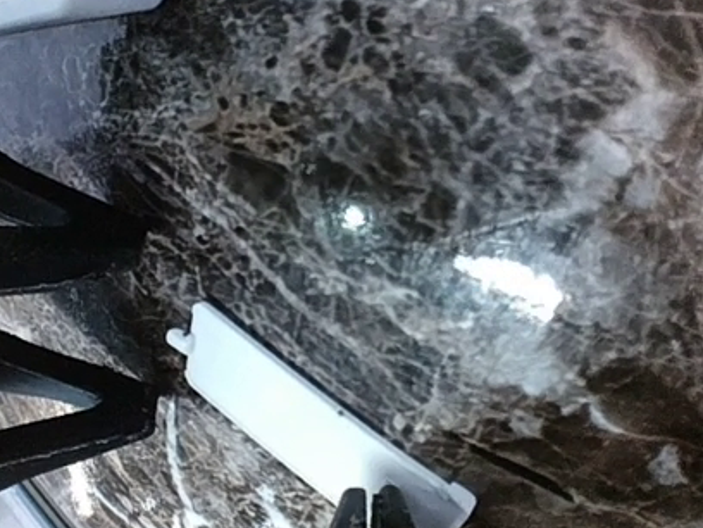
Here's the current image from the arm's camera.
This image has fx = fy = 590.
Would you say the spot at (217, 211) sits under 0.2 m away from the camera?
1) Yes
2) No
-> 1) Yes
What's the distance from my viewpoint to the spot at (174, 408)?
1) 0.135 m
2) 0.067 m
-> 1) 0.135 m
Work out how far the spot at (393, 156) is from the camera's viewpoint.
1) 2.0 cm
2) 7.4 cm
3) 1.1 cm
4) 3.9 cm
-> 2) 7.4 cm
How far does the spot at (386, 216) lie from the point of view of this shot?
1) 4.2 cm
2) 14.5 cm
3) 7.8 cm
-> 3) 7.8 cm
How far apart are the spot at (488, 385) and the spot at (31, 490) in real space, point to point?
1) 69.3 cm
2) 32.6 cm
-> 2) 32.6 cm
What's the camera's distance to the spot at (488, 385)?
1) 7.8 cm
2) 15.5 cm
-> 1) 7.8 cm
